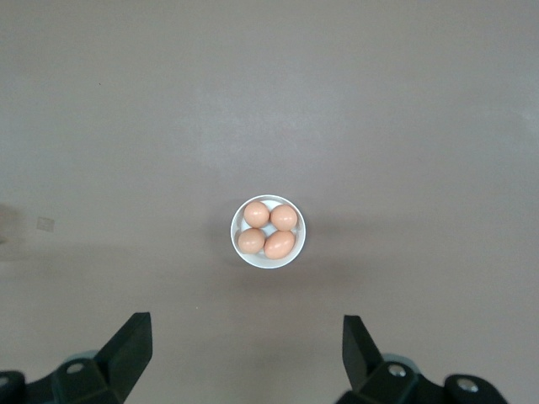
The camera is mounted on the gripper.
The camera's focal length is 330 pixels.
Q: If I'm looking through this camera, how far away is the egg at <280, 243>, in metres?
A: It's about 0.512 metres away.
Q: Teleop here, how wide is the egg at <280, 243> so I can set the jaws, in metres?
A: Approximately 0.045 metres.
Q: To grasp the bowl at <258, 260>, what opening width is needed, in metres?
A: I'd put it at 0.120 metres.
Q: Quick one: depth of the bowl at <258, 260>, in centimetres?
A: Approximately 52.7 centimetres.
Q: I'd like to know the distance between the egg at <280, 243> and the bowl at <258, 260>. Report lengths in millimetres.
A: Somewhere around 47 millimetres.
